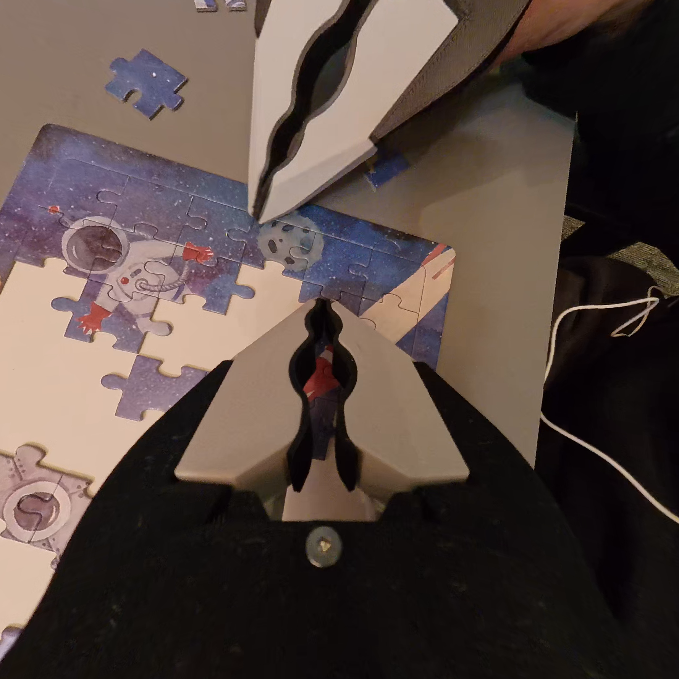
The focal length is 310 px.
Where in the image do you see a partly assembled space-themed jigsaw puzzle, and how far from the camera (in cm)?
[129,208], 14.4 cm

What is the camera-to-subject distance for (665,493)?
160mm

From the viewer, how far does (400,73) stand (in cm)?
10.5

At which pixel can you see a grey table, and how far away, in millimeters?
(498, 228), 181 millimeters

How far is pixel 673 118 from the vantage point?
177 mm

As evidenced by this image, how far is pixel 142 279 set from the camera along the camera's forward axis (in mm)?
140

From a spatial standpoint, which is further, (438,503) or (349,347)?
(349,347)

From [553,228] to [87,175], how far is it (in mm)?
253

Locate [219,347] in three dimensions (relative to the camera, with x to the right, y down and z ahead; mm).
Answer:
(-56, 4, 142)

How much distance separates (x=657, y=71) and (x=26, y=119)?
0.32 metres

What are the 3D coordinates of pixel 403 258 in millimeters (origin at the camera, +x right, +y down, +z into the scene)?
(34, -43, 167)

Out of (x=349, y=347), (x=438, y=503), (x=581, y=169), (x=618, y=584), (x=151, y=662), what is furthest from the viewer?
(x=581, y=169)

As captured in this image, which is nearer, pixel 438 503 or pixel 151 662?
pixel 151 662

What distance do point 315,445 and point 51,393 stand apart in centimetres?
11.5

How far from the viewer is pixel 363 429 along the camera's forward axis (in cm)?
7.5

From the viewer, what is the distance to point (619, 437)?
18.0 cm

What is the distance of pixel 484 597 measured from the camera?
4.6 cm

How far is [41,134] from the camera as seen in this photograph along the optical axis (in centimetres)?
14.2

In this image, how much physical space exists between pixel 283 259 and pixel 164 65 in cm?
12.2
